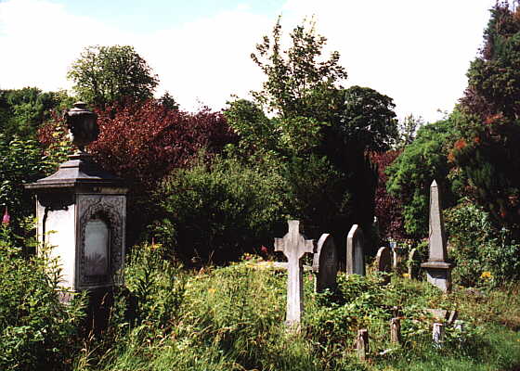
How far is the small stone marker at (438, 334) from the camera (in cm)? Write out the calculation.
Opposite edges: (438, 322), (437, 346)
Physical span across the view ≈ 30.3 cm
Apparent span = sqrt((438 - 437)^2 + (346 - 322)^2) = 24 px
Focal length ≈ 560 px
Depth = focal length * physical span / apparent span = 560 * 30.3 / 24 = 707.0 cm
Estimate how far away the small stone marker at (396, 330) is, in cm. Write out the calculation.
Opposite edges: (395, 317), (395, 343)
Physical span across the view ≈ 31.2 cm
Apparent span = 343 - 317 = 26 px
Depth = focal length * physical span / apparent span = 560 * 31.2 / 26 = 672.0 cm
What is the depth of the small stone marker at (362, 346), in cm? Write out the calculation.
Opposite edges: (362, 328), (362, 360)
Physical span across the view ≈ 35.2 cm
Apparent span = 360 - 328 = 32 px
Depth = focal length * physical span / apparent span = 560 * 35.2 / 32 = 616.0 cm
